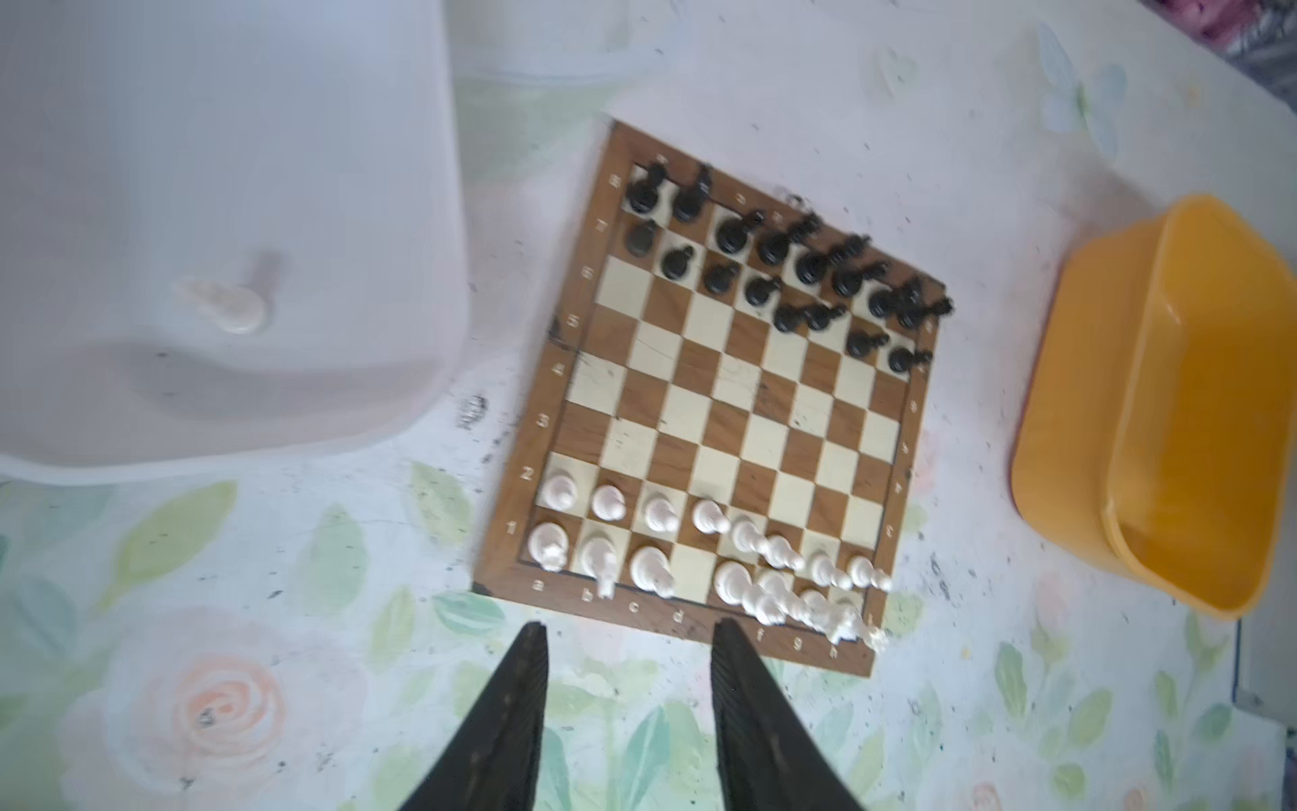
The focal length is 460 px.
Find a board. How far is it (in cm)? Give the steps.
Position in the image: (686, 403)
Endpoints: (669, 635), (767, 194)
Span in pixels = √((767 − 669)² + (635 − 194)²) = 452 px
True span ≈ 23.9 cm
Depth = focal length × true span ÷ span in pixels = 460 × 23.9 ÷ 452 = 24.3 cm
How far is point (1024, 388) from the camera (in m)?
0.34
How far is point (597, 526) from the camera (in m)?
0.23
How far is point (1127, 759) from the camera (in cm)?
34.7
